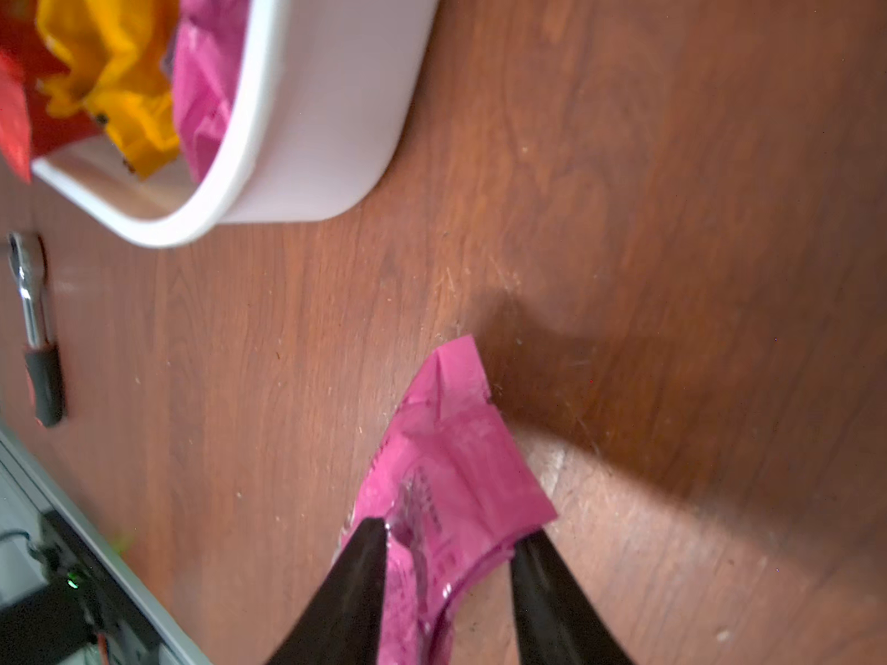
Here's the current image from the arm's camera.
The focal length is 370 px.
Looking at the image, the ratchet wrench @ (31, 300) is positioned relative to the white storage box @ (305, 132) in this vertical direction: down.
Taking the ratchet wrench @ (31, 300) as reference, the white storage box @ (305, 132) appears on the right side in the photo.
the white storage box @ (305, 132) is the destination; in depth from the camera, the ratchet wrench @ (31, 300) goes closer
